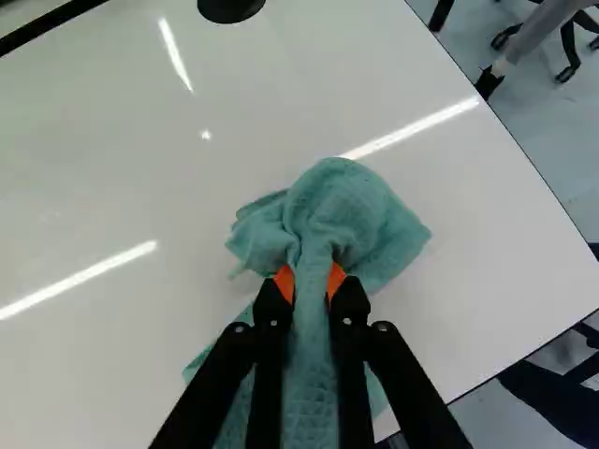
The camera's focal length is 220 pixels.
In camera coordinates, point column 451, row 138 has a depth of 23.3 centimetres.
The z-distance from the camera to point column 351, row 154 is 23.2 centimetres.
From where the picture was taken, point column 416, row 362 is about 10.4 centimetres away.
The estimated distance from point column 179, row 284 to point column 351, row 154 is 21.2 centimetres.
